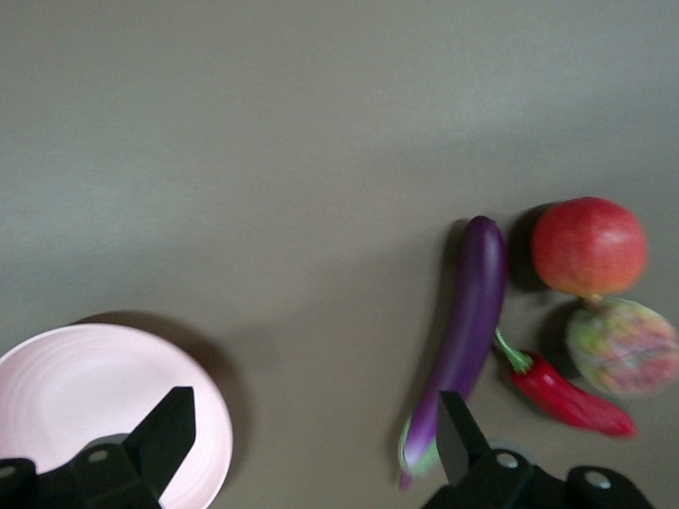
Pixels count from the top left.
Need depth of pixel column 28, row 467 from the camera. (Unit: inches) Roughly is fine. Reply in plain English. The picture puts pixel column 28, row 467 at a depth of 5 in.
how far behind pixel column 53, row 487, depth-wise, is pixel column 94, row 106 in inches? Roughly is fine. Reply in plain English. Pixel column 94, row 106 sits deeper in the scene than pixel column 53, row 487, by 8 in.
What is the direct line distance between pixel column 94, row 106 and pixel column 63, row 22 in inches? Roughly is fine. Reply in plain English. A straight line from pixel column 94, row 106 to pixel column 63, row 22 would be 2 in long.
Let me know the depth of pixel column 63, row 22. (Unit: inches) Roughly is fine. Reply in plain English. Pixel column 63, row 22 has a depth from the camera of 11 in.
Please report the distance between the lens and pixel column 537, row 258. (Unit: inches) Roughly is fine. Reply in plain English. The range from the camera to pixel column 537, row 258 is 13 in.
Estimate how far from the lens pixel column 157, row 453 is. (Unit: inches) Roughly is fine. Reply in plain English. From the lens, pixel column 157, row 453 is about 5 in away.
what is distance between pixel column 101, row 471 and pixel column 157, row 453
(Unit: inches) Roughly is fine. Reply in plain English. Between pixel column 101, row 471 and pixel column 157, row 453, the distance is 1 in.
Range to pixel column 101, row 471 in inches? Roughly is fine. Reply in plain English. Pixel column 101, row 471 sits 4 in from the camera.
